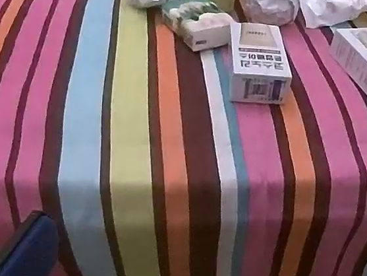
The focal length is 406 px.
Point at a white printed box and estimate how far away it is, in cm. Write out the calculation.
Position in the image: (258, 62)
Endpoints: (232, 63), (289, 63)
Size in the image = 289 - 232 = 57 px
True size: about 4.7 cm
Depth = focal length * true size / size in the image = 406 * 4.7 / 57 = 33.5 cm
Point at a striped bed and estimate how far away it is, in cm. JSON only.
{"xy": [114, 138], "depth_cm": 30.0}
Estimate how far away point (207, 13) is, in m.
0.392
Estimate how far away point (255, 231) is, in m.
0.301
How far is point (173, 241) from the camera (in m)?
0.296
